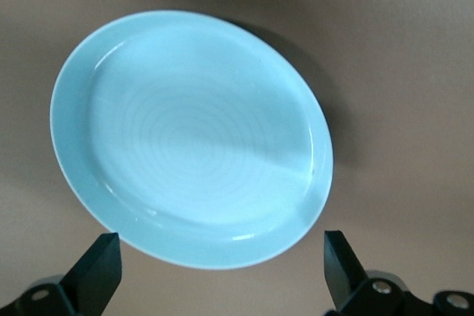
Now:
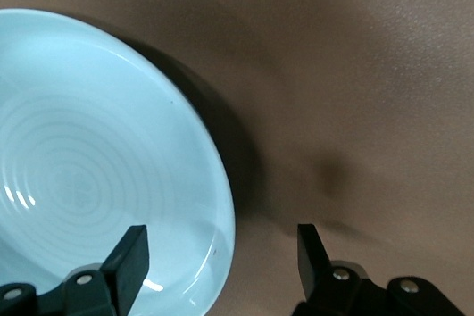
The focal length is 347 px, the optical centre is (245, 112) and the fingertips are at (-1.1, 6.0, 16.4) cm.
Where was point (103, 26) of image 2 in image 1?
[196, 10]
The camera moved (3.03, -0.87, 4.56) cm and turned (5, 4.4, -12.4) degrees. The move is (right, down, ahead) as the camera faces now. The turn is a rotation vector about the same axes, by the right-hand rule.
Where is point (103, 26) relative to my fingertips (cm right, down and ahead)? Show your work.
Same point in image 1: (196, 10)
Lens distortion: small
Corrected for the turn = (196, 10) rotated by (-5, -4.4, 12.4) degrees = (190, 30)
Disparity in x = 190 - 103 = 87 px
Pixels from centre = 190 - 245 = -55 px
Depth = (focal length × move right - pixels from centre × move ahead) / disparity = (347 × 3.03 - (-55) × 4.56) / 87 = (1051.41 - (-250.8)) / 87 = 1302.21 / 87 = 15.0 cm
Right of the camera = (x - centre x) × depth / focal length = (103 - 245) × 15.0 / 347 = -6.1 cm
Down from the camera = (y - centre y) × depth / focal length = (26 - 112) × 15.0 / 347 = -3.7 cm
From the fingertips = (right, down, depth) - fingertips = (-6.1, -3.7, 15.0) - (-1.1, 6.0, 16.4) = (-5.0, -9.7, -1.4) cm
If I closed now, would that point be between the fingertips? no
